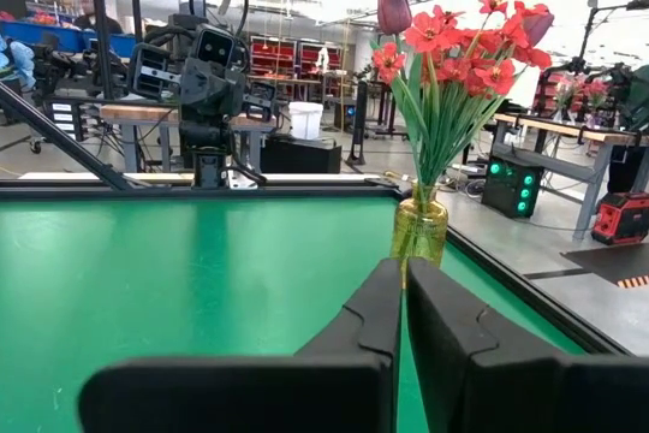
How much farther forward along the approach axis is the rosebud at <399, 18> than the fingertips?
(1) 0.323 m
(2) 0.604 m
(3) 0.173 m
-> 1
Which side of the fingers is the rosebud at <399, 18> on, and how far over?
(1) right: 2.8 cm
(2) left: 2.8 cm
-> 1
